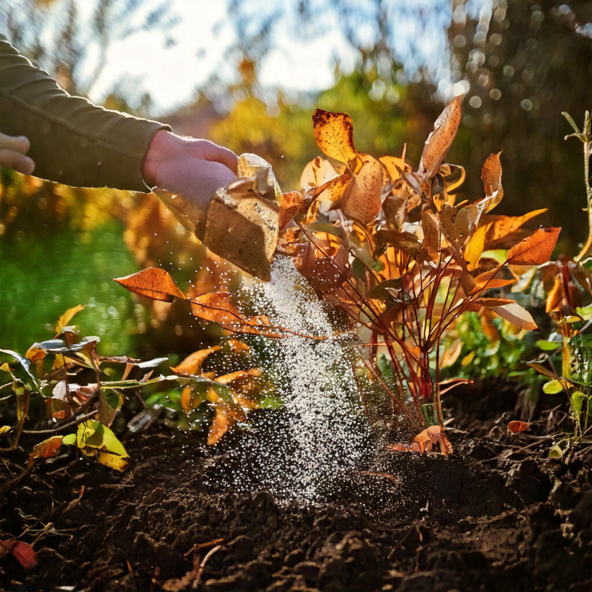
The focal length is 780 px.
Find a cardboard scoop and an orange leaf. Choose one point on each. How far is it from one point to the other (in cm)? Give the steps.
Cardboard scoop: pixel (238, 217), depth ≈ 79.5 cm
Orange leaf: pixel (230, 315), depth ≈ 97.5 cm
Offset in the image plane ≈ 10.7 cm
Depth offset = 97.5 - 79.5 = 18.0 cm
Distance = √(offset in the image plane² + depth offset²) = √(10.7² + 18.0²) = 20.9 cm
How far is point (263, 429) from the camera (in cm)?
116.8
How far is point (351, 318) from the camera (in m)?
1.00
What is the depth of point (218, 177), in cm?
83.9
